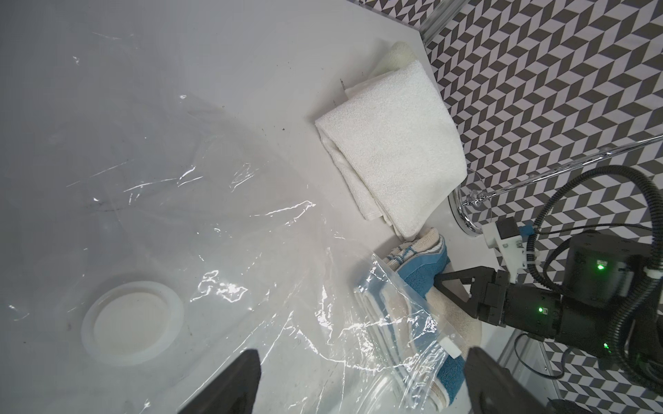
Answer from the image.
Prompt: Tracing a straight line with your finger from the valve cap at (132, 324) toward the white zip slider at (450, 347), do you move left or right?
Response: right

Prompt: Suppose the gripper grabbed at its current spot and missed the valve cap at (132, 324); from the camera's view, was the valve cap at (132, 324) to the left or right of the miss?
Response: left

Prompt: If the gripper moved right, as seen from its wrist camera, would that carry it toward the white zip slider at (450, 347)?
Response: yes

